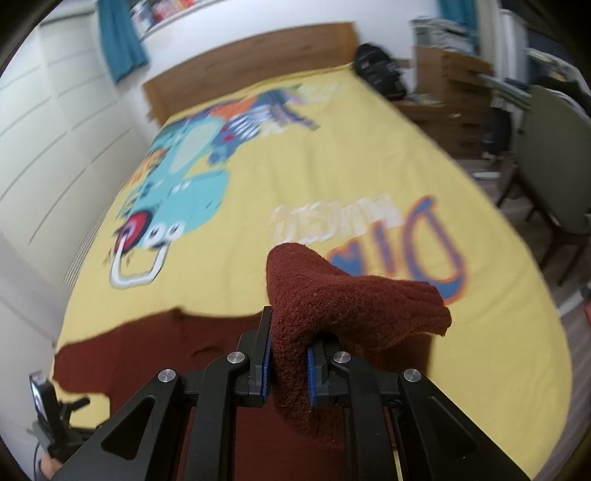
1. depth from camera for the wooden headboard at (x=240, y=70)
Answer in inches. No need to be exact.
45 inches or so.
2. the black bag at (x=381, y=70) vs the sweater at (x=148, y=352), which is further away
The black bag sits farther back.
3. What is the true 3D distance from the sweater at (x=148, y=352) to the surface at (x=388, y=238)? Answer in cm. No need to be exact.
About 50 centimeters apart.
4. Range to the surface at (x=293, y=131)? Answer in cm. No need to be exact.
Approximately 80 centimeters.
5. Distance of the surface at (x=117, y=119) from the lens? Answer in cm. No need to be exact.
It's about 115 centimeters away.
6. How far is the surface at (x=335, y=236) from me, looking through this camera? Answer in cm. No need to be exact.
The camera is 43 centimeters from the surface at (x=335, y=236).
